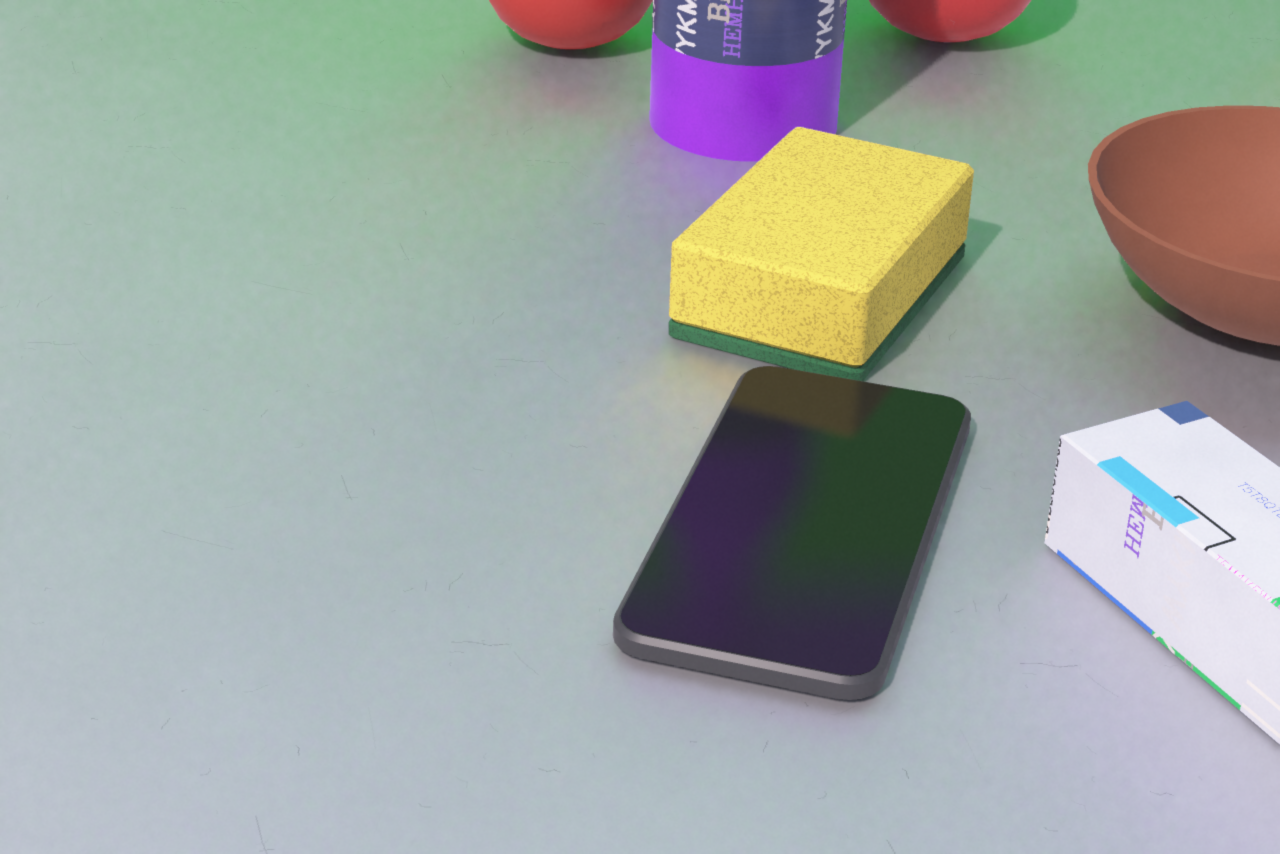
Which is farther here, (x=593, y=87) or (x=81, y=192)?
(x=593, y=87)

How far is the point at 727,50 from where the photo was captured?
87.5cm

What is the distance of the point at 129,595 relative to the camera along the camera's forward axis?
642mm

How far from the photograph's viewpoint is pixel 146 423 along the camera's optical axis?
720mm

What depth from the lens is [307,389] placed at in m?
0.740

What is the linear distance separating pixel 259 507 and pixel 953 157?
352 millimetres

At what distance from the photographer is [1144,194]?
83.2 cm

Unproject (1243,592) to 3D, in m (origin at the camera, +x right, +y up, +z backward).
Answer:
(0.157, -0.043, -0.598)

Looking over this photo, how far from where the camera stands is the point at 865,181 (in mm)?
800

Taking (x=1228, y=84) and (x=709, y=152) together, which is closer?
(x=709, y=152)

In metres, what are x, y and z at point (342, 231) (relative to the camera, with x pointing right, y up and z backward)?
(-0.108, 0.071, -0.836)

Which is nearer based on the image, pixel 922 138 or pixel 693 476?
pixel 693 476

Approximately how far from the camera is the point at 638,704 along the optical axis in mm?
607

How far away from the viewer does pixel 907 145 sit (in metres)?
0.915

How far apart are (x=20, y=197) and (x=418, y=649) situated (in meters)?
0.320

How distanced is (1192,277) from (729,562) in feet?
0.665

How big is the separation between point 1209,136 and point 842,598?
0.303 m
